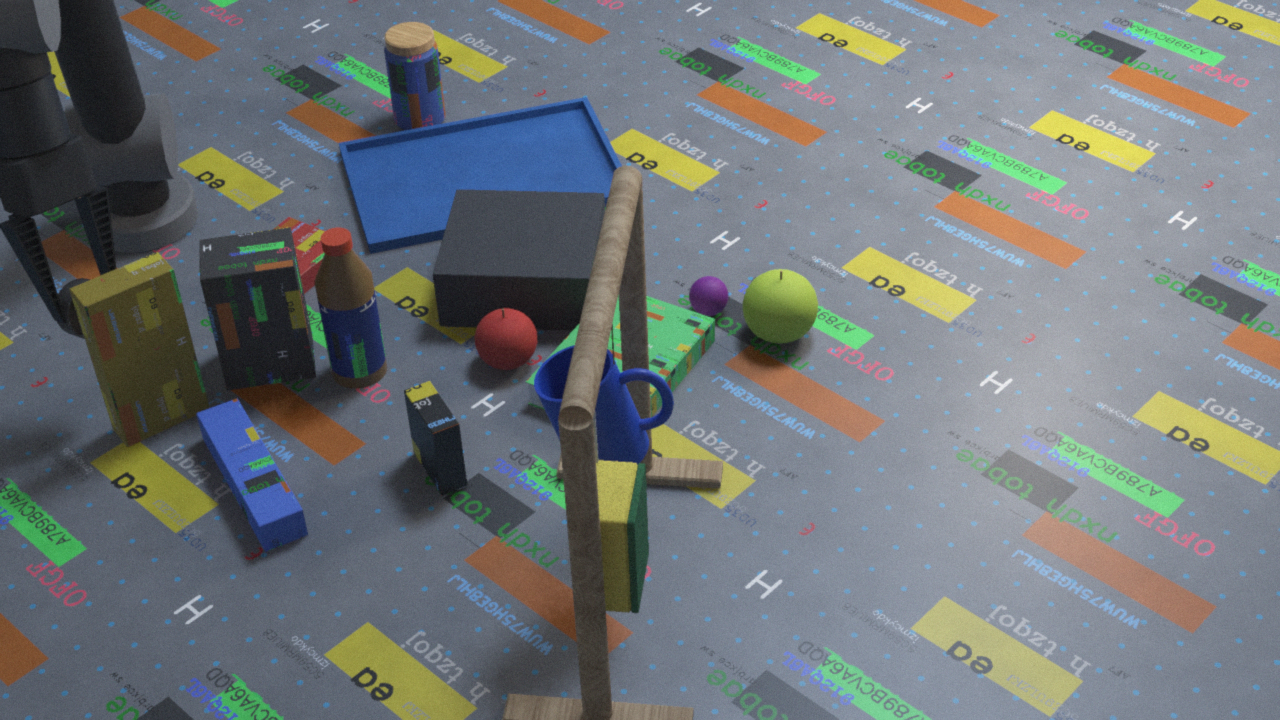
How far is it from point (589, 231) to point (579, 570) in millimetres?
625

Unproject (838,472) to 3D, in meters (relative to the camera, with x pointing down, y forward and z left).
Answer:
(0.110, 1.718, -0.193)

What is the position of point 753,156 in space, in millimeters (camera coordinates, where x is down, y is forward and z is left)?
(-246, 2131, -137)

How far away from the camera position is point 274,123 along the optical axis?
2.218 metres

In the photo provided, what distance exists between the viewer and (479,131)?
7.167ft

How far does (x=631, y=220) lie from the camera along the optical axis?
144.1 cm

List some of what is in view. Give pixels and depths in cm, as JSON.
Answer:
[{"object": "box", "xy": [436, 438], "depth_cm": 166.1}, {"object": "tray", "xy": [472, 156], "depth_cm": 214.4}]

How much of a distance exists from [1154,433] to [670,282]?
542 millimetres

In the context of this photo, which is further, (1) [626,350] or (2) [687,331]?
(2) [687,331]

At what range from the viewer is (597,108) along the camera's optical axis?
7.288 ft

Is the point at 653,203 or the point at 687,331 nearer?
the point at 687,331

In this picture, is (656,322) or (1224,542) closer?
(1224,542)

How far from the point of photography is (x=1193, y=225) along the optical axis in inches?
78.73

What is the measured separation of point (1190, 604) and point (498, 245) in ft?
2.604

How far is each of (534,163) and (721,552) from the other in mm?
671

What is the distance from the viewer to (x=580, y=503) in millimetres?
1309

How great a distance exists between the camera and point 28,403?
6.008 ft

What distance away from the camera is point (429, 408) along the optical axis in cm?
168.1
